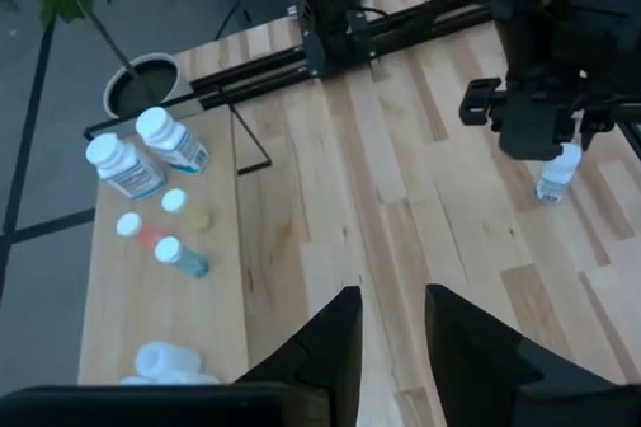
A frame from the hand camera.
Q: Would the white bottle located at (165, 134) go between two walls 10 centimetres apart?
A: Yep
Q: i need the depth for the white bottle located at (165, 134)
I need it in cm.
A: 46.7
